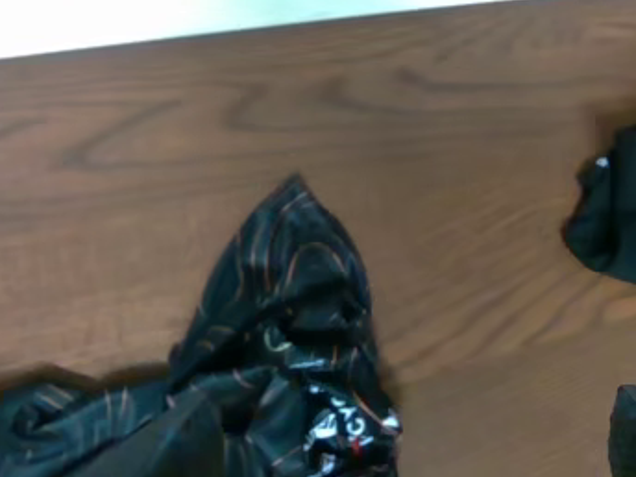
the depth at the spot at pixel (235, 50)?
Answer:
That's 57.1 centimetres.
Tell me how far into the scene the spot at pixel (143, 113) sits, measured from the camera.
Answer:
Depth: 54.7 centimetres.
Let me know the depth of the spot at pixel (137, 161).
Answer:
53.3 centimetres or so.
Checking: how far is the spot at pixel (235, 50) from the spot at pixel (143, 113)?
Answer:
Just about 10.2 centimetres.
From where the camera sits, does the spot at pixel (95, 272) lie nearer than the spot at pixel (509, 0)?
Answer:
Yes
